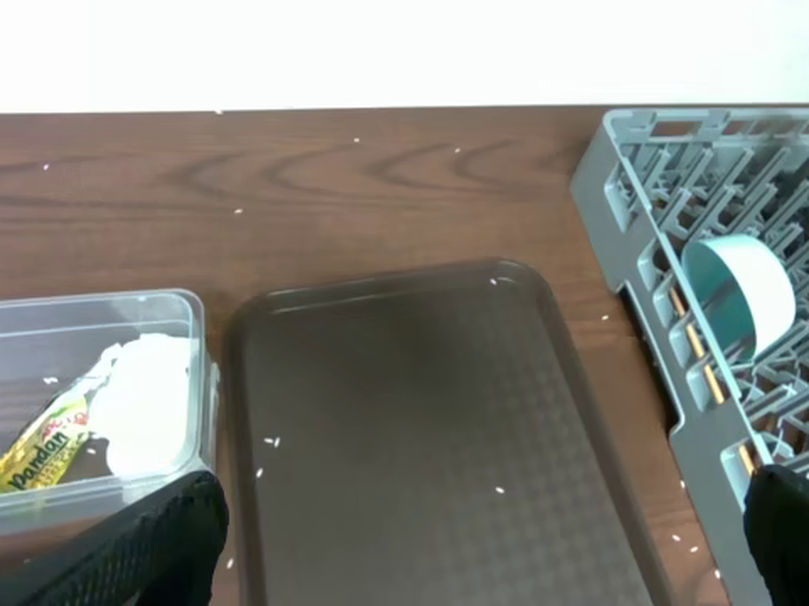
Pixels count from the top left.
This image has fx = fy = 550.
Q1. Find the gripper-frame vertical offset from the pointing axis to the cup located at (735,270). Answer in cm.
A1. 9.7 cm down

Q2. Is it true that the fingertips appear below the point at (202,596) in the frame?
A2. no

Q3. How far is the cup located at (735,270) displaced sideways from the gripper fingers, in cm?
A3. 20.0 cm to the right

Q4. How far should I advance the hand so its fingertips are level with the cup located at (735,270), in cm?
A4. roughly 33.7 cm

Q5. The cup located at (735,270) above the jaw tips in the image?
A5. yes

